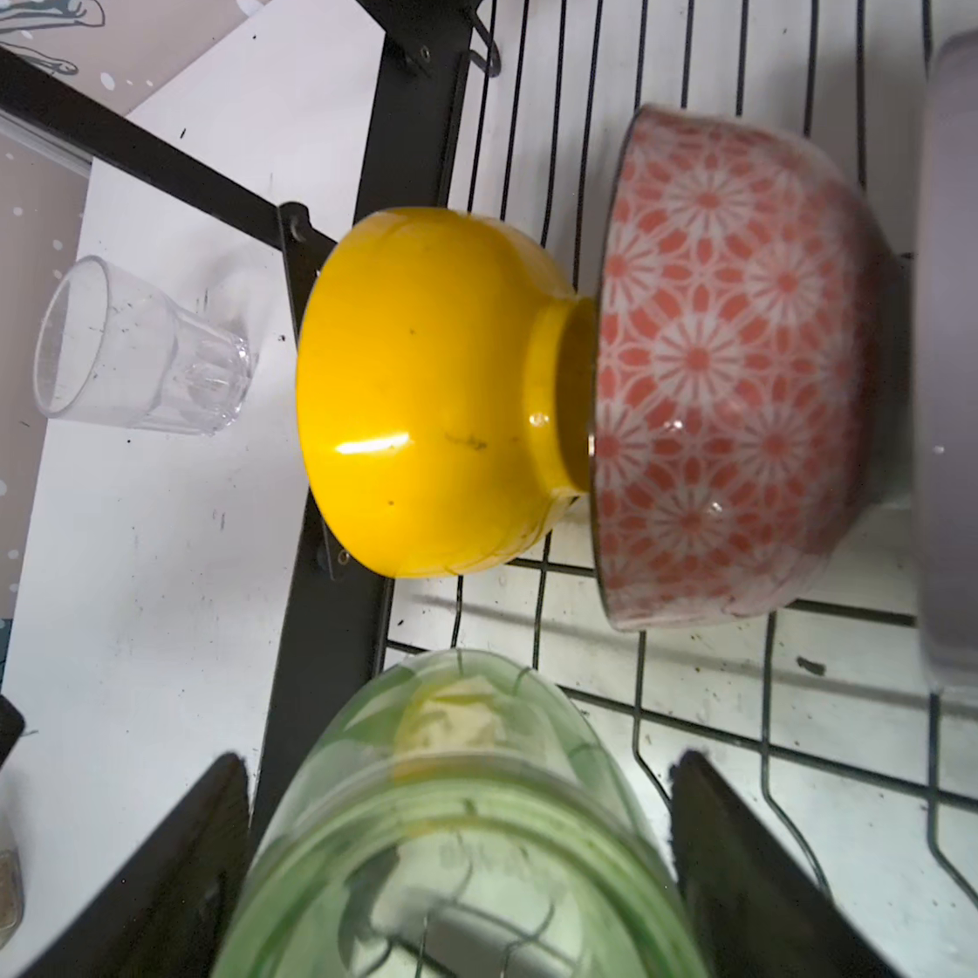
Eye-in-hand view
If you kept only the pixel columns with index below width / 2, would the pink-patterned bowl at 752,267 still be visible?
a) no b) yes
a

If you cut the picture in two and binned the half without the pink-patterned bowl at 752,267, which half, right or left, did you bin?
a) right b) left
b

